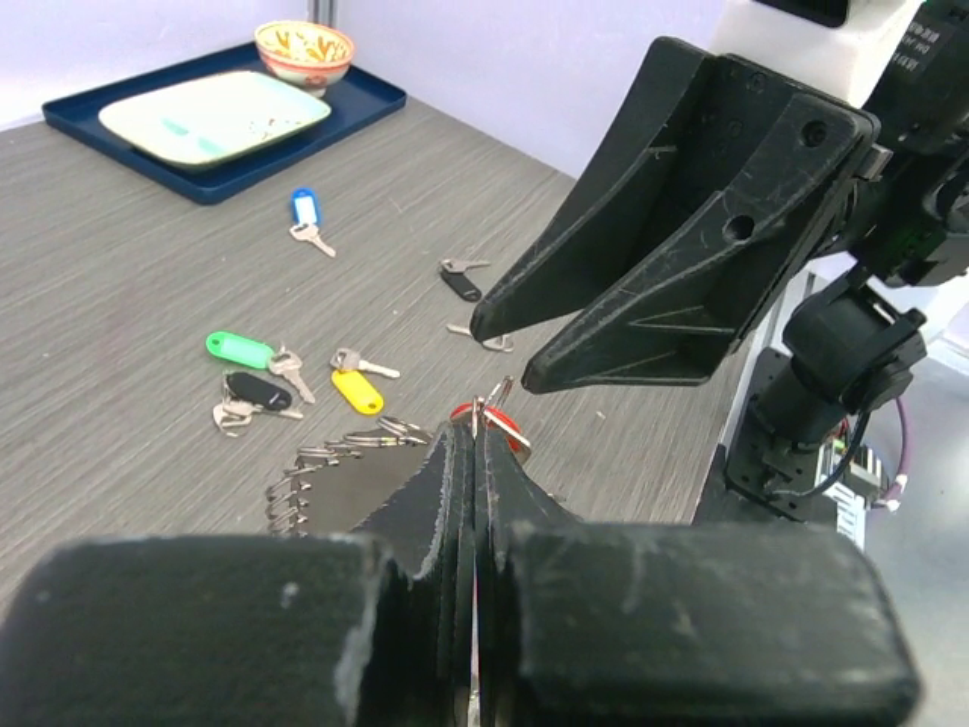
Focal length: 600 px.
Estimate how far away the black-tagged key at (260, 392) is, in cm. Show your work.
Real span ~ 4.8 cm
Edges: (226, 378), (291, 405)
Span in the image = sqrt((291 - 226)**2 + (405 - 378)**2) = 70 px
Depth = focal length * real span / span in the image = 600 * 4.8 / 70 = 41.1 cm
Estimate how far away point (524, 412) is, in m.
0.468
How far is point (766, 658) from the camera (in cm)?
3.0
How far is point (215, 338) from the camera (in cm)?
42.8
